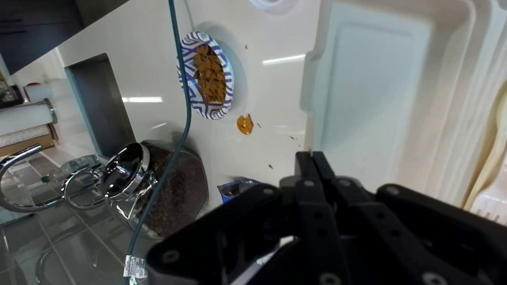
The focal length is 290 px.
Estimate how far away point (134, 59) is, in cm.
74.8
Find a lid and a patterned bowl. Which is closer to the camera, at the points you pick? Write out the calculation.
Lid: at (127, 164), depth ≈ 61.9 cm
Patterned bowl: at (212, 111), depth ≈ 53.5 cm
Compare the depths: 53.5 < 61.9
Closer to the camera: patterned bowl
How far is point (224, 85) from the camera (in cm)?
51.5
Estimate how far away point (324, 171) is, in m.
0.140
